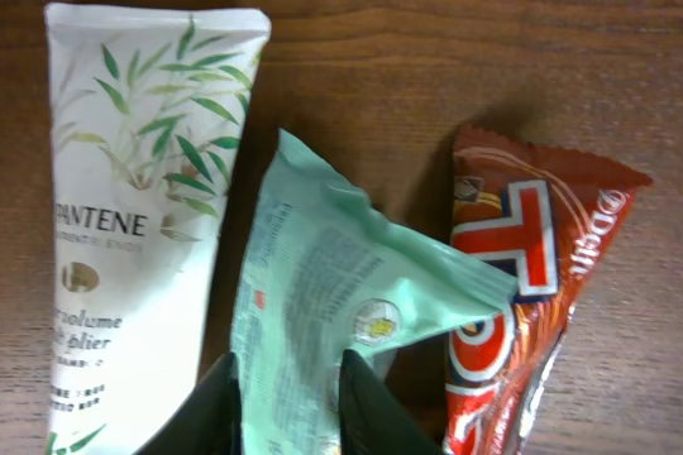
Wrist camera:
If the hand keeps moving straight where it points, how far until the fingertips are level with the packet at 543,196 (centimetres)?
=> 3.7 cm.
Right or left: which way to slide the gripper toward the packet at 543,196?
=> Right.
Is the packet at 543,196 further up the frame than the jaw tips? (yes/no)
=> Yes.
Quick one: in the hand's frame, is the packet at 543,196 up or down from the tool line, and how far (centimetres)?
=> Up: 3.0 cm.
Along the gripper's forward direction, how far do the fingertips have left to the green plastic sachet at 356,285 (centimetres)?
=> 0.9 cm.
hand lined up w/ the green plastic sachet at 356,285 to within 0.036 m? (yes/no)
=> Yes.
